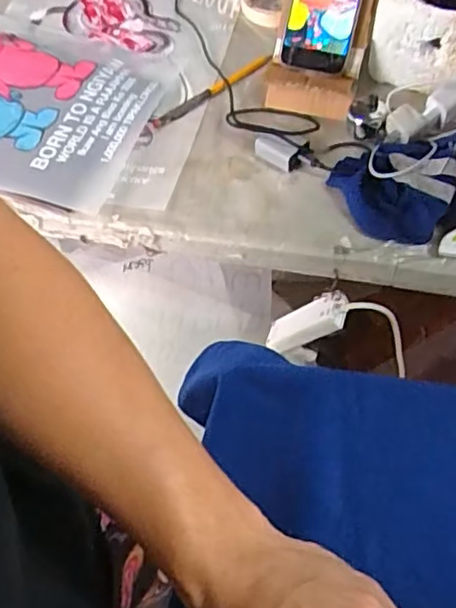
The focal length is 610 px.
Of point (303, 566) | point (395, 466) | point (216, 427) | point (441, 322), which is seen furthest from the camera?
point (441, 322)

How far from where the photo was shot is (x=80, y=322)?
31.1 cm

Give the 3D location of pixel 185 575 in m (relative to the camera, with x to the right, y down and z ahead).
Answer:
(-0.020, 0.132, 0.306)

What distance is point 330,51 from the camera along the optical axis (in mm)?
690

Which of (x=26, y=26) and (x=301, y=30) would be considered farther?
(x=26, y=26)

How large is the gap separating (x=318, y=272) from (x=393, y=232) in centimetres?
8.6

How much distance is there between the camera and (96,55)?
0.805 m

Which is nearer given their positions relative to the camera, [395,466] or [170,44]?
[395,466]

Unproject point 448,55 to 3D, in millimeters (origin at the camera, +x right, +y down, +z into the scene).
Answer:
(248, -280, 671)

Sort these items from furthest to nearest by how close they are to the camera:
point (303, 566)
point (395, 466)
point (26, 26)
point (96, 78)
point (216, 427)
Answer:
point (26, 26), point (96, 78), point (216, 427), point (395, 466), point (303, 566)

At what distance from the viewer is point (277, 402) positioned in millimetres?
407

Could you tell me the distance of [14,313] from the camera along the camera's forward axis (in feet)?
0.980

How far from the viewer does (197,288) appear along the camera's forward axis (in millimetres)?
855

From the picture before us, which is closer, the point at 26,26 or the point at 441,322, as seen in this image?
the point at 26,26

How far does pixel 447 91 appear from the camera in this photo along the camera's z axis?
2.086 ft

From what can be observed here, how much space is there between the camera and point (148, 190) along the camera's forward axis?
680 mm

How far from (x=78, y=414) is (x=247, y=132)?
1.537 ft

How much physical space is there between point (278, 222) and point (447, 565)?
388 millimetres

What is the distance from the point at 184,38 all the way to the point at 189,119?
169 mm

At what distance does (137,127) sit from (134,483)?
499 mm

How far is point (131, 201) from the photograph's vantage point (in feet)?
2.183

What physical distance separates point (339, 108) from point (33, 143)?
1.161 ft

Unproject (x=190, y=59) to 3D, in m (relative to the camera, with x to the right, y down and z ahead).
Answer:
(-0.050, -0.322, 0.799)
